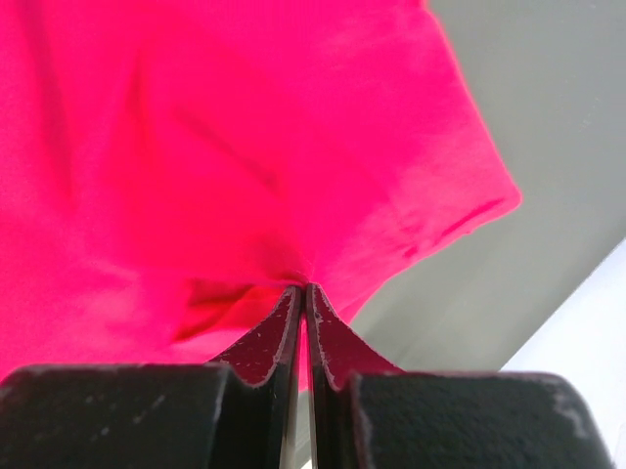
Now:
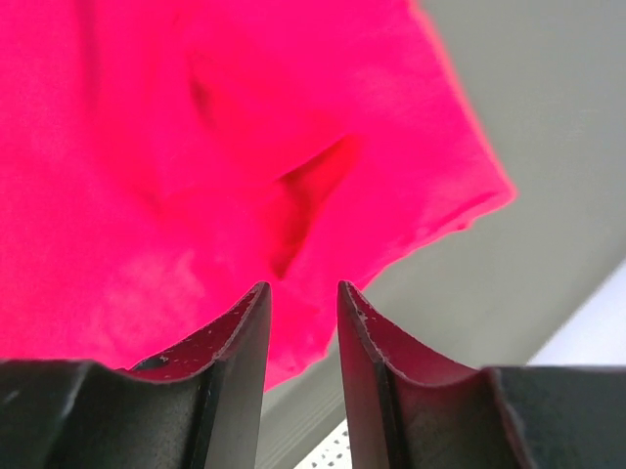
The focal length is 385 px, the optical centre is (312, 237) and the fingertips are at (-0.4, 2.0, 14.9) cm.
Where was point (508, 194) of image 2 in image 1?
[516, 200]
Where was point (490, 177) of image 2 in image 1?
[497, 185]
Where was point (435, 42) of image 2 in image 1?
[448, 47]
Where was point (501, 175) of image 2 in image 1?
[511, 181]
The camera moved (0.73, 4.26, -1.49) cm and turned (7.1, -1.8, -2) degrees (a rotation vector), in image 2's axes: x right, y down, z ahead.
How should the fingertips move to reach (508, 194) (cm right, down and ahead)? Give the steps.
Same point in image 1: (516, 200)
Lens distortion: small
Corrected for the turn = (516, 200) rotated by (-7.1, 1.8, 2) degrees = (531, 255)
Disparity in y = 255 − 194 = 61 px
Pixels from centre = 255 − 237 = 18 px
Depth = (focal length × move down − pixels from centre × move ahead) ÷ disparity = (385 × 4.26 − 18 × (-1.49)) ÷ 61 = (1640.1 − (-26.82)) ÷ 61 = 1666.92 ÷ 61 = 27.3 cm
Right of the camera = (x − centre x) × depth ÷ focal length = (508 − 312) × 27.3 ÷ 385 = 13.9 cm
Down from the camera = (y − centre y) × depth ÷ focal length = (194 − 237) × 27.3 ÷ 385 = -3.0 cm
From the fingertips = (right, down, depth) − fingertips = (13.9, -3.0, 27.3) − (-0.4, 2.0, 14.9) = (14.3, -5.0, 12.4) cm
Is that point where the fingertips would close? no
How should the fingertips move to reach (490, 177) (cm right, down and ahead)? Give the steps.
Same point in image 1: (497, 185)
Lens distortion: small
Corrected for the turn = (497, 185) rotated by (-7.1, 1.8, 2) degrees = (511, 239)
Disparity in y = 239 − 177 = 62 px
Pixels from centre = 239 − 237 = 2 px
Depth = (focal length × move down − pixels from centre × move ahead) ÷ disparity = (385 × 4.26 − 2 × (-1.49)) ÷ 62 = (1640.1 − (-2.98)) ÷ 62 = 1643.08 ÷ 62 = 26.5 cm
Right of the camera = (x − centre x) × depth ÷ focal length = (490 − 312) × 26.5 ÷ 385 = 12.3 cm
Down from the camera = (y − centre y) × depth ÷ focal length = (177 − 237) × 26.5 ÷ 385 = -4.1 cm
From the fingertips = (right, down, depth) − fingertips = (12.3, -4.1, 26.5) − (-0.4, 2.0, 14.9) = (12.7, -6.1, 11.6) cm
Is that point where the fingertips would close? no
